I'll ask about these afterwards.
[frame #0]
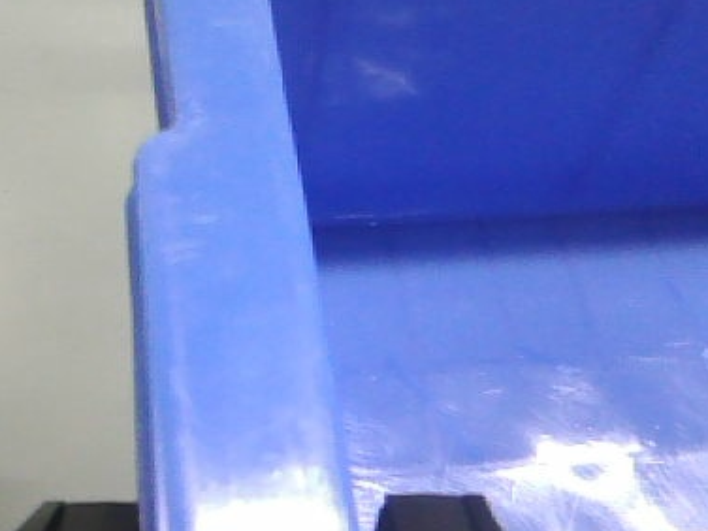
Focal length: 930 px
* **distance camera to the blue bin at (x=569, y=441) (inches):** 11.8
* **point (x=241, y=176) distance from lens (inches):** 4.7
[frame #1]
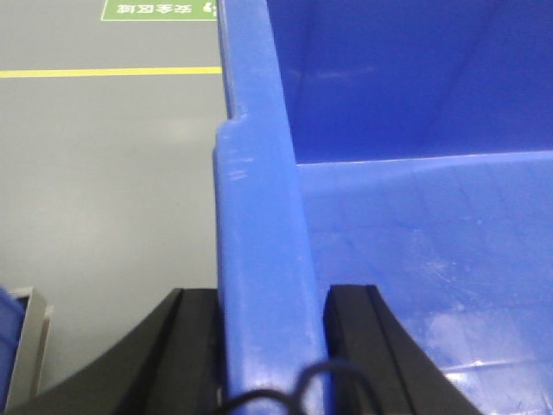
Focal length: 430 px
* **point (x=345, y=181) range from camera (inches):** 13.0
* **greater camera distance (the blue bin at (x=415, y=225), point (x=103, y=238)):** point (x=103, y=238)
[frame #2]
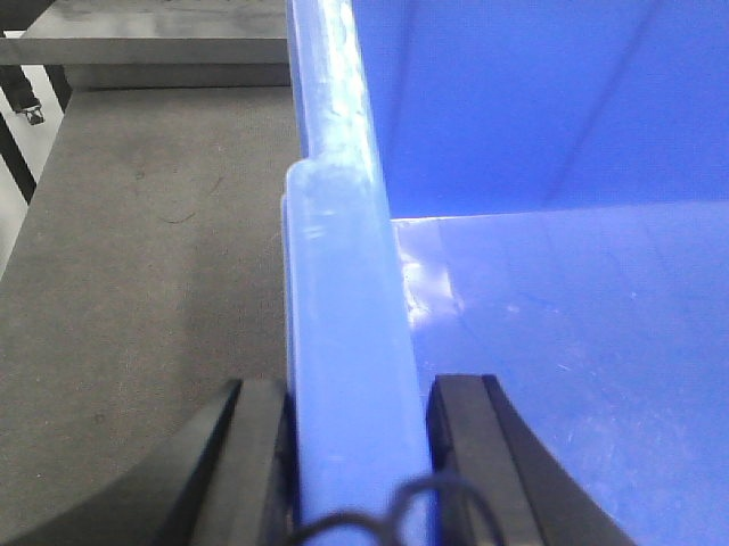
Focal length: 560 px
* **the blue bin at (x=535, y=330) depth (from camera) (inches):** 12.1
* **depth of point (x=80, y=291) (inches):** 22.9
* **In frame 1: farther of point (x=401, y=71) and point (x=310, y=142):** point (x=310, y=142)
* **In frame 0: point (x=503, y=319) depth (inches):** 13.1
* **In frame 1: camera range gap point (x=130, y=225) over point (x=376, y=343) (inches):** 49.7
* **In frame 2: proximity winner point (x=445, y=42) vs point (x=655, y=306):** point (x=445, y=42)
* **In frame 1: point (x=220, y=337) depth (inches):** 3.9
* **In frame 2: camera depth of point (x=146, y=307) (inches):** 22.2
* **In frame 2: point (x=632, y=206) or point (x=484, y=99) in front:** point (x=484, y=99)
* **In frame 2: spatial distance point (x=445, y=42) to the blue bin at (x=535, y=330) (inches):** 6.2
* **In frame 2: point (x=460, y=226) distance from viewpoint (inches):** 13.7
